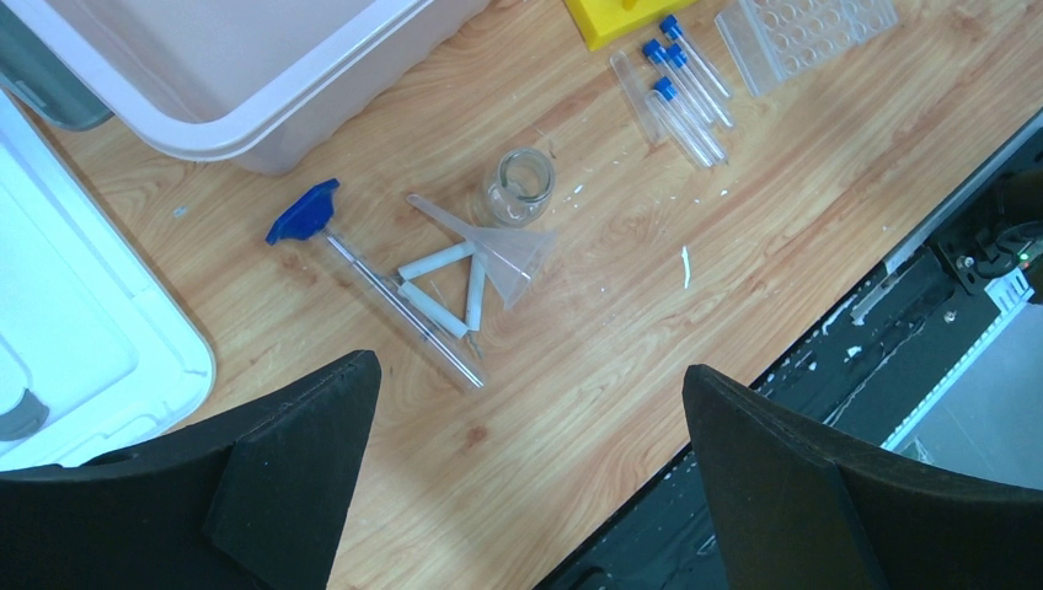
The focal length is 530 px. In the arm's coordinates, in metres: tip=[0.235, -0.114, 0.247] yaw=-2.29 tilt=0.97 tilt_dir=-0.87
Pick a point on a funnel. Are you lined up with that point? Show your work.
Funnel: at (512, 251)
Going straight down, the gripper lands at: (461, 352)
Gap right in the image ≈ 0.032 m
Gap up in the image ≈ 0.070 m
Image right, in the arm's axes = (cos(yaw), sin(yaw)) = (cos(-2.29), sin(-2.29)) = (-0.659, -0.752)
Image up, in the arm's axes = (-sin(yaw), cos(yaw)) = (0.752, -0.659)
Move = gap right × image right + gap up × image up = 0.032 × (-0.659, -0.752) + 0.070 × (0.752, -0.659) = (0.032, -0.070) m
Goal = tip + move = (0.235, -0.114) + (0.032, -0.070) = (0.267, -0.184) m
Distance to move = √(0.032² + (-0.070)²) = 0.077 m
Lined up (within 0.02 m)? 0.077 ≥ 0.02, so no
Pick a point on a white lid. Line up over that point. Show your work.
White lid: at (102, 347)
Going straight down, the gripper lands at: (461, 352)
Gap right in the image ≈ -0.222 m
Gap up in the image ≈ 0.000 m
Image right, in the arm's axes = (cos(yaw), sin(yaw)) = (cos(-2.29), sin(-2.29)) = (-0.659, -0.752)
Image up, in the arm's axes = (-sin(yaw), cos(yaw)) = (0.752, -0.659)
Move = gap right × image right + gap up × image up = -0.222 × (-0.659, -0.752) + 0.000 × (0.752, -0.659) = (0.146, 0.167) m
Goal = tip + move = (0.235, -0.114) + (0.146, 0.167) = (0.381, 0.053) m
Distance to move = √(0.146² + 0.167²) = 0.222 m
Already lined up (within 0.02 m)? 0.222 ≥ 0.02, so no
